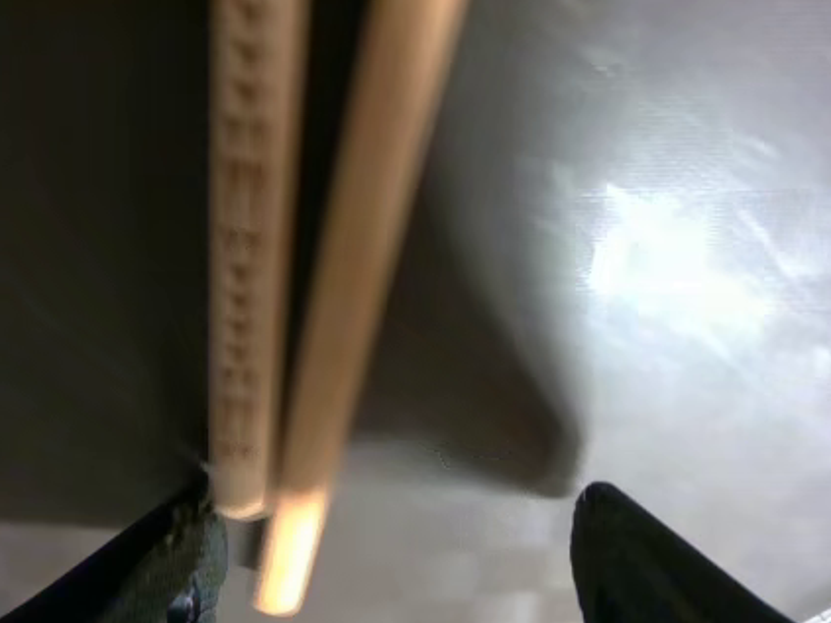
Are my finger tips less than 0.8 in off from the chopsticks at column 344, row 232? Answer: no
